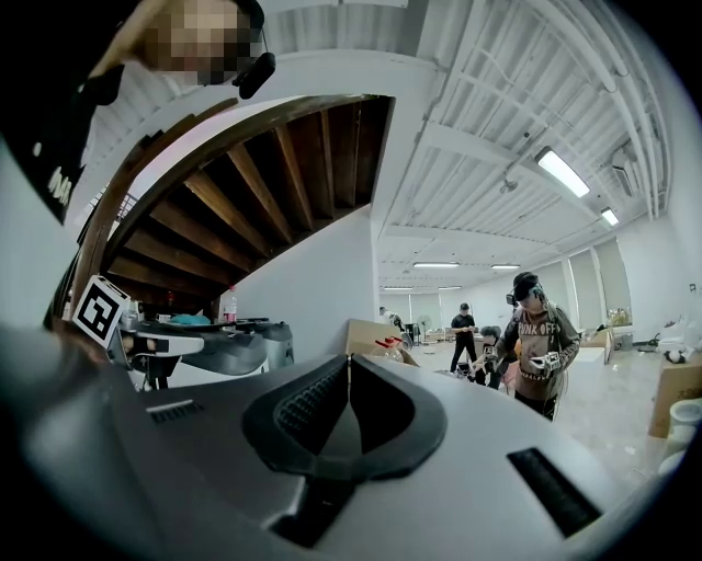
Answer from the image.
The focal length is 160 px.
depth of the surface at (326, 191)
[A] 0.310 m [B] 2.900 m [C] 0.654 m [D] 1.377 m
D

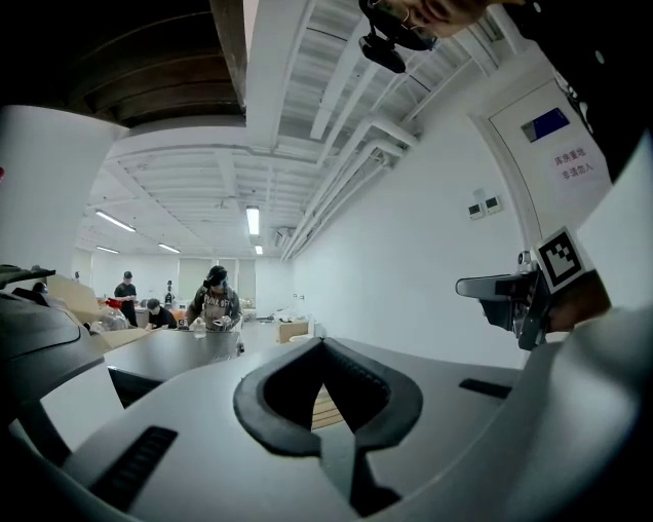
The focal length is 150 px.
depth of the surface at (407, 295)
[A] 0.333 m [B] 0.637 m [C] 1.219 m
C

